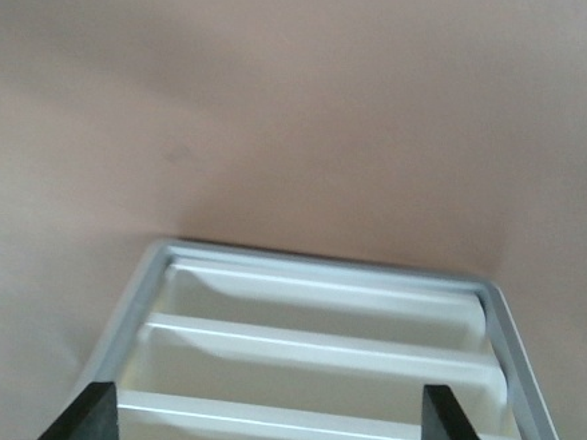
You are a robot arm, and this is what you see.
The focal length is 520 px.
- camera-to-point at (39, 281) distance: 487 mm.
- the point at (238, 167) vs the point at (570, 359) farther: The point at (570, 359).
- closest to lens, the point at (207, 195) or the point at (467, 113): The point at (467, 113).
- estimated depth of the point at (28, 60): 367 mm.
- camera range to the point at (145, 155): 400 mm.
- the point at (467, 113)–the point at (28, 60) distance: 310 mm.
